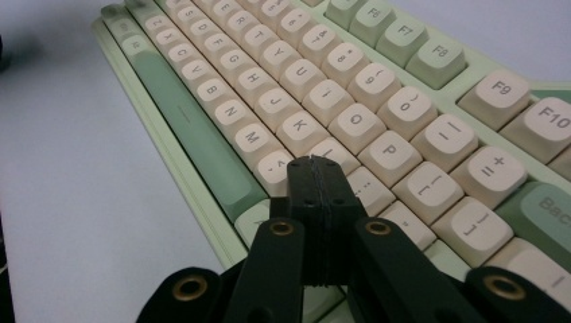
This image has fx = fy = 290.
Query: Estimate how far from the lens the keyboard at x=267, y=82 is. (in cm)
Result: 14.1
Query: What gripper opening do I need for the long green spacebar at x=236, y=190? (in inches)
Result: 0.7
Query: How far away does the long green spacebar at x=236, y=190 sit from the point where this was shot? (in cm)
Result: 11.8
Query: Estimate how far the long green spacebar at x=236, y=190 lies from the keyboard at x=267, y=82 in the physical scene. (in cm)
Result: 5.6
